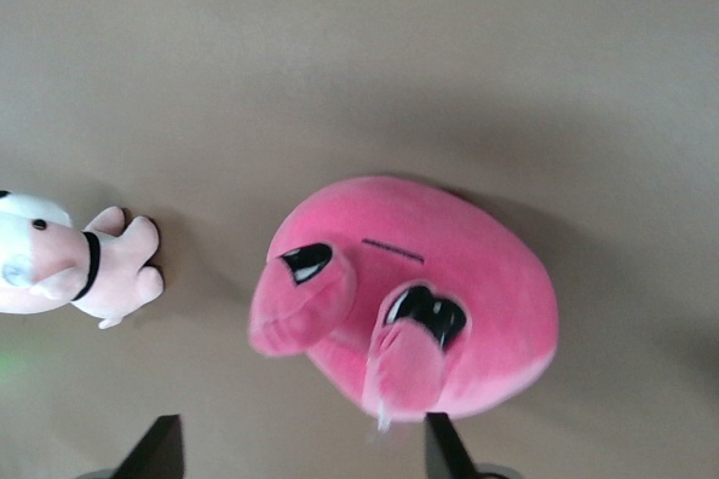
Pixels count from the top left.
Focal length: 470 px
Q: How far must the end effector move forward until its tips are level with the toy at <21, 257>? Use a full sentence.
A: The forward offset of the toy at <21, 257> from the gripper's fingertips along the approach axis is 240 mm.
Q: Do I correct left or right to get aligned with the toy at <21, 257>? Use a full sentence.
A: To line up with the toy at <21, 257>, the gripper must shift left.
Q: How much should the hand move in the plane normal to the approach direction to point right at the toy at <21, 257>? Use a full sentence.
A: In the gripper frame, pointing the fingers straight at the toy at <21, 257> calls for a shift of 255 mm to the left and 32 mm up.
